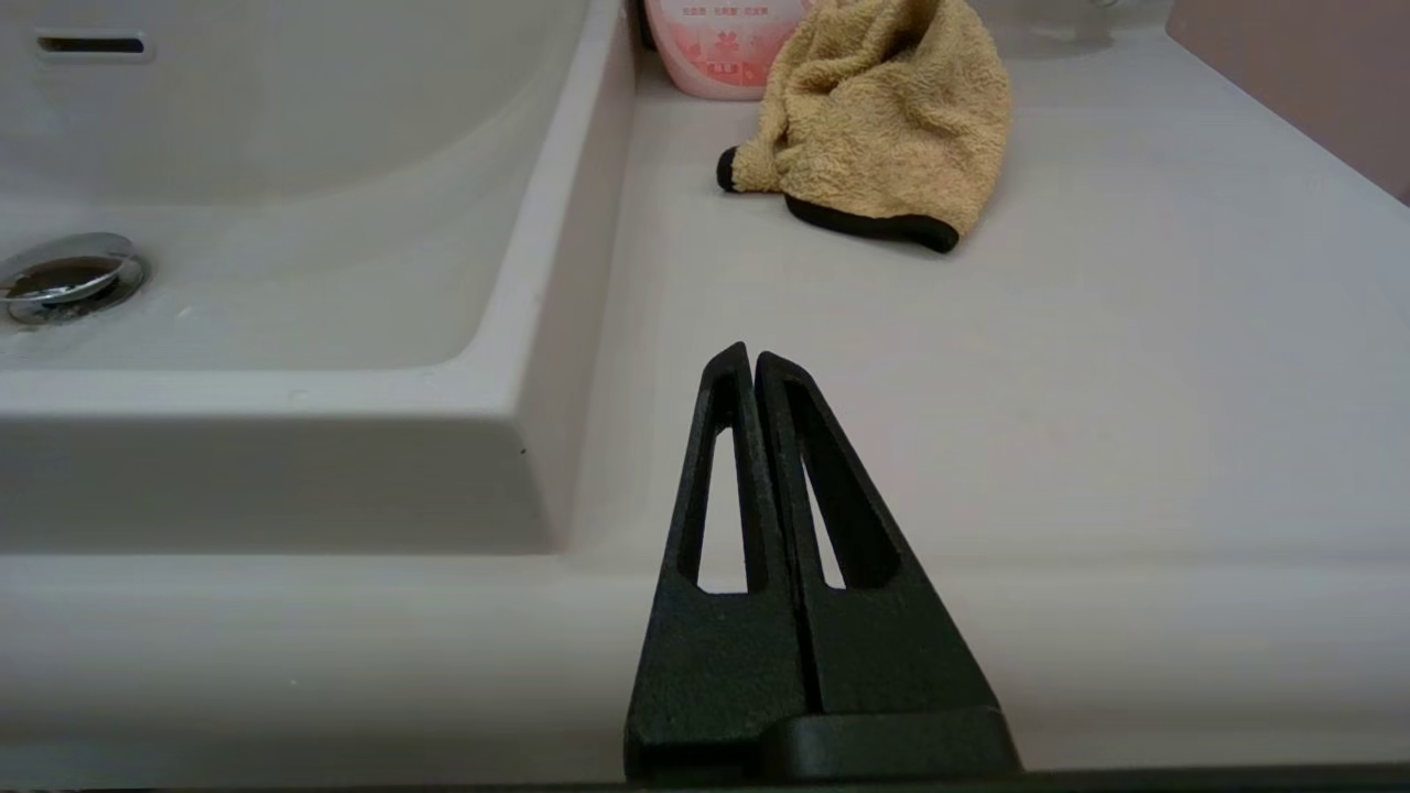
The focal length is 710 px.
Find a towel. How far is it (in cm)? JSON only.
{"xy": [878, 141], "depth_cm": 32.0}
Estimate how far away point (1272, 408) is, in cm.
24.0
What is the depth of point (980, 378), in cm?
25.2
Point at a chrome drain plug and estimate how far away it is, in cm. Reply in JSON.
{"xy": [80, 273], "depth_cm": 37.9}
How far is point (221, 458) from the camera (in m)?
0.172
